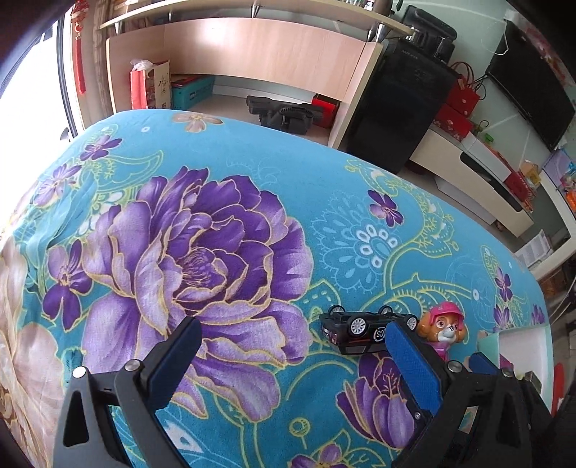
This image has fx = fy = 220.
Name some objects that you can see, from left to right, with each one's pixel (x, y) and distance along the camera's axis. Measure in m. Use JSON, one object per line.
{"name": "teal storage box", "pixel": [187, 92], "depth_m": 0.941}
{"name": "red paper box", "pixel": [330, 106], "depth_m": 1.019}
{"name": "black toy car", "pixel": [351, 332], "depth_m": 0.119}
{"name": "black mini fridge", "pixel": [408, 86], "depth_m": 0.680}
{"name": "wooden desk", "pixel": [434, 152], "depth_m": 0.931}
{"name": "dog figurine", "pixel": [442, 327], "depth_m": 0.143}
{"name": "white box", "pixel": [444, 186], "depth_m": 1.139}
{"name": "red paper box", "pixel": [448, 119], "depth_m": 0.867}

